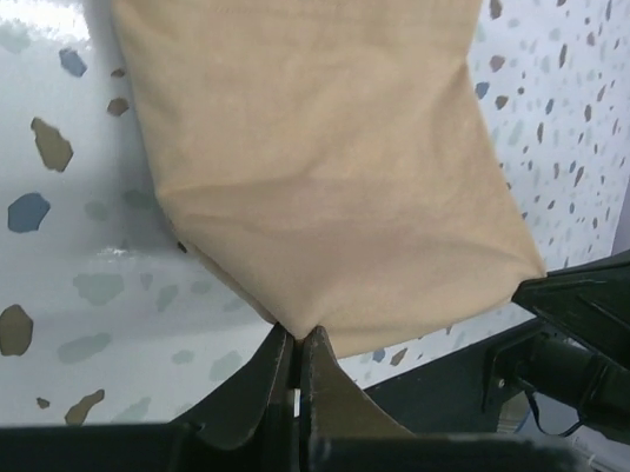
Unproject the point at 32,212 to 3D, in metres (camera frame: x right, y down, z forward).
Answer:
(-0.103, -0.008, 0.169)

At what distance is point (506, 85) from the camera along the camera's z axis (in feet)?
1.195

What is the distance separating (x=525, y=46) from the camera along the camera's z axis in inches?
14.57

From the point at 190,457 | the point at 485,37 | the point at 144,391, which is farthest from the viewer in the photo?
the point at 485,37

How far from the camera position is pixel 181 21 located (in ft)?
0.598

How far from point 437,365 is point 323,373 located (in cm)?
31.6

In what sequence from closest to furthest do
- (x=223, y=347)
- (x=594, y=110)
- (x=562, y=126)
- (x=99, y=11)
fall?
(x=99, y=11)
(x=223, y=347)
(x=562, y=126)
(x=594, y=110)

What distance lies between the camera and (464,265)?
23.2cm

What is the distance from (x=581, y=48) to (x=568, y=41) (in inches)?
1.30

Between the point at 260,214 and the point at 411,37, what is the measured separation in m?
0.145

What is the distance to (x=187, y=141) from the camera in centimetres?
18.9

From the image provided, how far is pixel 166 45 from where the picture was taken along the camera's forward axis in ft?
0.589

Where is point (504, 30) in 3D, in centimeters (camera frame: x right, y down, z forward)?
(14.2, -15.4, 34.6)

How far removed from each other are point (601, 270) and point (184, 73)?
0.246m

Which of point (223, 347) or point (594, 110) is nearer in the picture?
point (223, 347)

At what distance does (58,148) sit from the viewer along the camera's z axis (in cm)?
17.1

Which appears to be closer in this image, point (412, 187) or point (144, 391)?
point (144, 391)

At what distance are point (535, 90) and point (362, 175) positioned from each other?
0.237 meters

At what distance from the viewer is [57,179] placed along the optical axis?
0.565 feet

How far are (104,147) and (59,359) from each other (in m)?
0.088

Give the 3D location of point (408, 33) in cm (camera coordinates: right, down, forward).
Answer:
(5.2, -11.4, 26.1)

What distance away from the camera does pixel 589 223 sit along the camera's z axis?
560 millimetres
